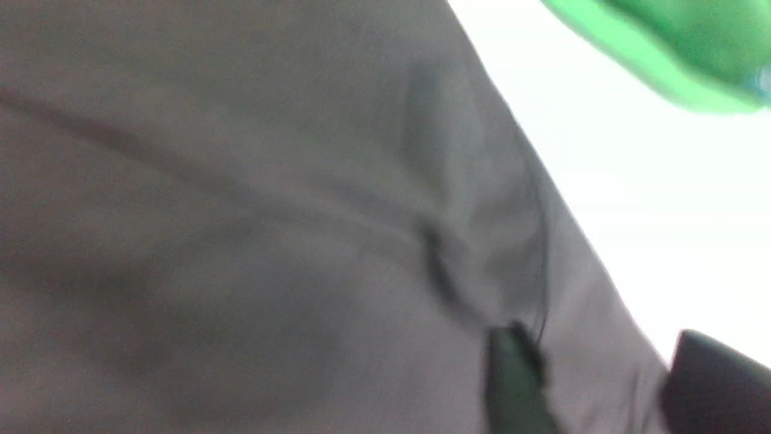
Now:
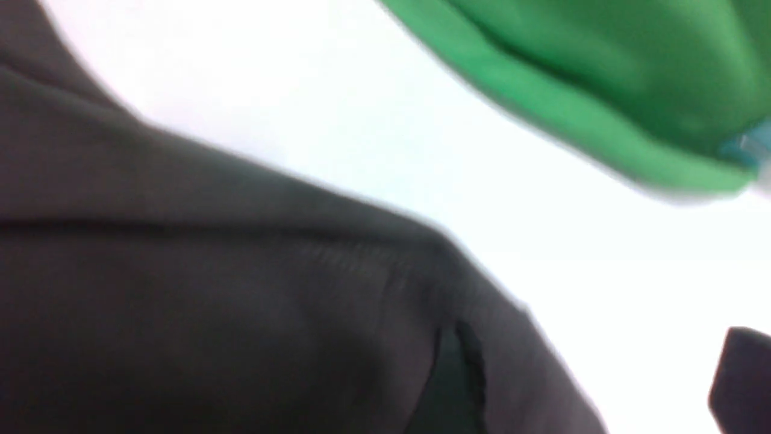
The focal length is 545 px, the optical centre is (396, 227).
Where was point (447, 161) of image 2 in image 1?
[524, 50]
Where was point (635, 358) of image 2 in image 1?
[648, 223]
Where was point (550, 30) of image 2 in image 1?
out of view
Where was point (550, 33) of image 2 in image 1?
out of view
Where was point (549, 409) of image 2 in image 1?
[572, 245]
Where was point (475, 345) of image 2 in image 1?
on the gripper
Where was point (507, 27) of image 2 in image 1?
out of view
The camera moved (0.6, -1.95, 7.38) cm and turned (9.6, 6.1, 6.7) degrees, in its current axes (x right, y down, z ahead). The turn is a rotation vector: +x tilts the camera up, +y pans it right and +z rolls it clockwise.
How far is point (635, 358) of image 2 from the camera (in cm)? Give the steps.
Same point in image 1: (648, 223)
Lens distortion: small
Corrected for the turn = (648, 223) rotated by (-9.6, -6.1, -6.7) degrees = (586, 288)
Shift in y = 288 - 358 = -70 px
Pixels from centre = 288 - 227 = 61 px
Depth = (focal length * move down - pixels from centre * move ahead) / shift = (545 * (-1.95) - 61 * 7.38) / (-70) = (-1062.75 - 450.18) / (-70) = -1512.93 / (-70) = 21.6 cm
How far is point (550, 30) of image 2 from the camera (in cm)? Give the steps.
Same point in image 1: out of view, so can't triangulate
Depth by eye ~ 22.1 cm
